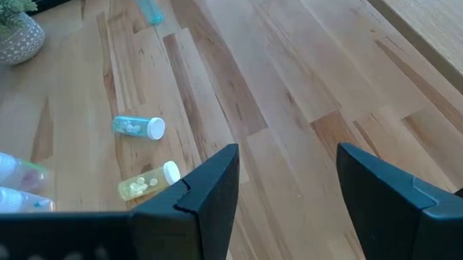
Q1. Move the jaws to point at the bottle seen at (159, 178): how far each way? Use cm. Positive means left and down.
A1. (13.1, 12.8)

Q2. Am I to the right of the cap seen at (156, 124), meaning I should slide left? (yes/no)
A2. yes

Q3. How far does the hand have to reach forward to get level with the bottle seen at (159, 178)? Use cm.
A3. 16.5

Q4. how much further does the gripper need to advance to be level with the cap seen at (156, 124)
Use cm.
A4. 21.1

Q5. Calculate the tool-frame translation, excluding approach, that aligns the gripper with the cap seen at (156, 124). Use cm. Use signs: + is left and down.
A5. (14.4, 8.3)

